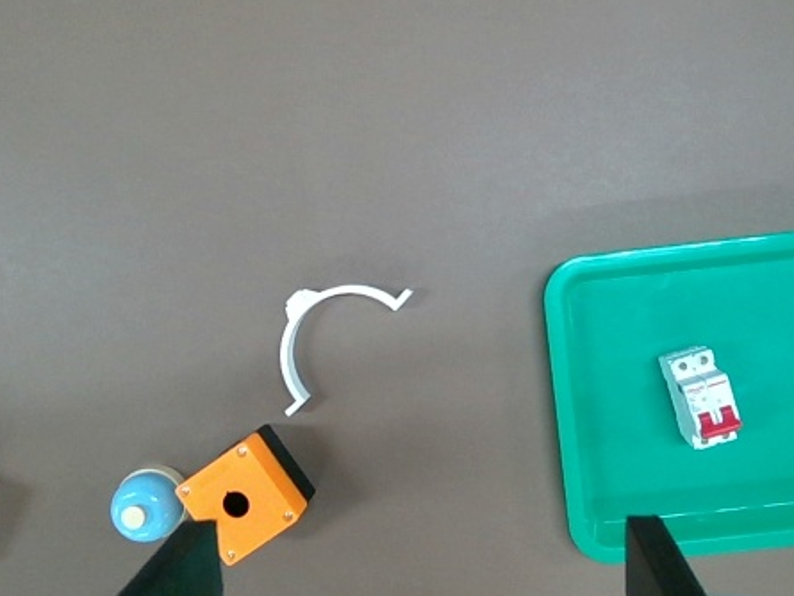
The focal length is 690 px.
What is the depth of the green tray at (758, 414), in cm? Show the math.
True span ≈ 26.7 cm
Edges: (740, 237), (773, 546)
Span in the image = √((773 − 740)² + (546 − 237)²) = 311 px
Distance = focal length × true span / span in the image = 690 × 26.7 / 311 = 59.2 cm
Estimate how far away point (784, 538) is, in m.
0.59
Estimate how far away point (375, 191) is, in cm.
60.2
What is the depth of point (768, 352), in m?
0.60
